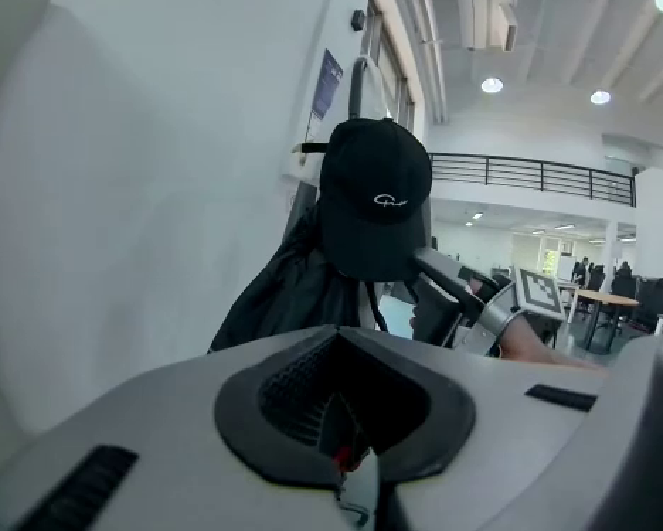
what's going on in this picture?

a wide-angle view over a grey device shows a hat hanging by a white wall, with a person's arm at a handheld device and a big open room with a balcony behind.

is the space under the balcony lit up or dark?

lit up

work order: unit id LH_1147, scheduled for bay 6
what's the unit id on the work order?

LH_1147

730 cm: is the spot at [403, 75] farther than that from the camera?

no

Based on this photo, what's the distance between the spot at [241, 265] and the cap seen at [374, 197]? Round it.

Roughly 77 cm in a straight line.

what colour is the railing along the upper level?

the railing is black.

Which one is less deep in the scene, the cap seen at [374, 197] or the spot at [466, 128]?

The cap seen at [374, 197] is nearer.

